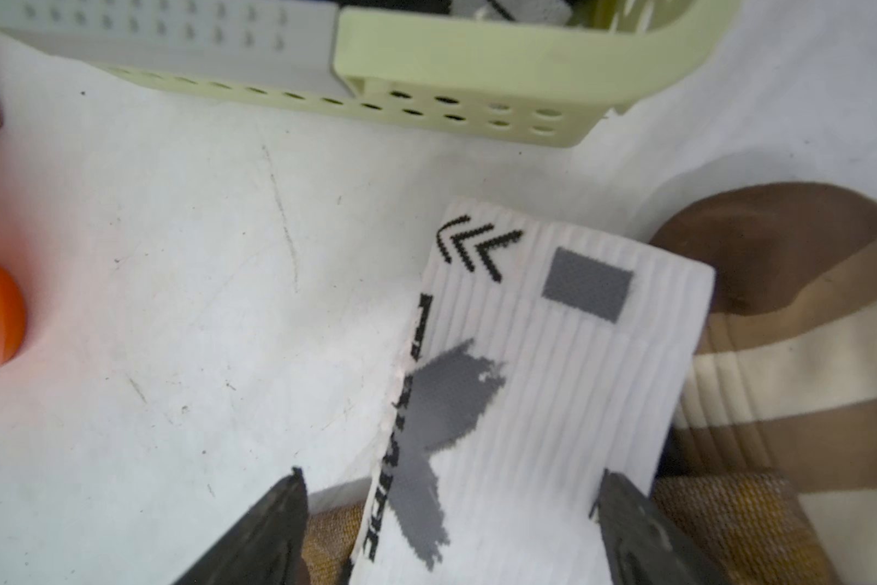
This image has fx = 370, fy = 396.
Figure out whether the white sock at (562,315) lies left or right of the hand. Reply in plain English.

From what I can see, right.

How much more forward travel do the fingers need to be level with the white sock at (562,315)? I need it in centimetres. Reply in plain English.

Estimated 2.7 cm.

The white sock at (562,315) relative to the end effector axis, up/down, as seen from the wrist camera? I need it in centimetres. Reply in plain English.

Jog 3.5 cm up.

